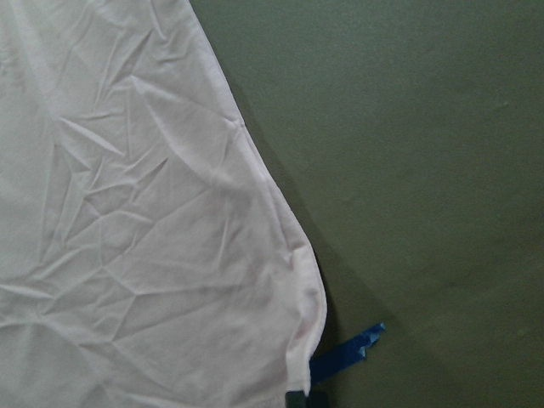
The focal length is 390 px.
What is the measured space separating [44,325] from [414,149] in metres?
0.236

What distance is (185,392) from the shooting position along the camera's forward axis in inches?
8.11

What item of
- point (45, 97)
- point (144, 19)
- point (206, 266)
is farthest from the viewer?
point (45, 97)

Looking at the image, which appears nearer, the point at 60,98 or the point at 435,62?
the point at 435,62

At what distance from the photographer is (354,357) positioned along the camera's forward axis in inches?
6.95

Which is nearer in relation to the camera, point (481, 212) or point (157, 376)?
point (481, 212)

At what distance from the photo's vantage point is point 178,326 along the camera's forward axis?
21.0 cm

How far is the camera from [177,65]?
0.218 meters

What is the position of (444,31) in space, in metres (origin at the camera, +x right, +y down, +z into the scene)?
(0.075, -0.075, 0.172)

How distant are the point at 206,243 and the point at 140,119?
0.269 feet

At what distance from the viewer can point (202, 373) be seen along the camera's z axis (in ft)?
0.667

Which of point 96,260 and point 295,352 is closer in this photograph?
point 295,352

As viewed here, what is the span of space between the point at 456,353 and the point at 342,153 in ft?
0.323

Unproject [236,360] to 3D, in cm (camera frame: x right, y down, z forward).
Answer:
(-1.8, 7.9, 19.7)

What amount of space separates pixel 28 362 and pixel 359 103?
0.250 metres

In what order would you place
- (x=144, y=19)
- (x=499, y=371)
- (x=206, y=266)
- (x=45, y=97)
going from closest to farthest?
(x=499, y=371), (x=206, y=266), (x=144, y=19), (x=45, y=97)

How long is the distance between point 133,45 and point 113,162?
0.228ft

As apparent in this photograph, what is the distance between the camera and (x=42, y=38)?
25.4 centimetres

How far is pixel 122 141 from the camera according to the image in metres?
0.228

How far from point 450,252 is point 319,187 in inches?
2.52

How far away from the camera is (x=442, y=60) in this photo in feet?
0.562

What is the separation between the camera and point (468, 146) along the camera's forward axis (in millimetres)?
166

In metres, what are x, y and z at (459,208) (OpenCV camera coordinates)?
(0.078, 0.003, 0.165)
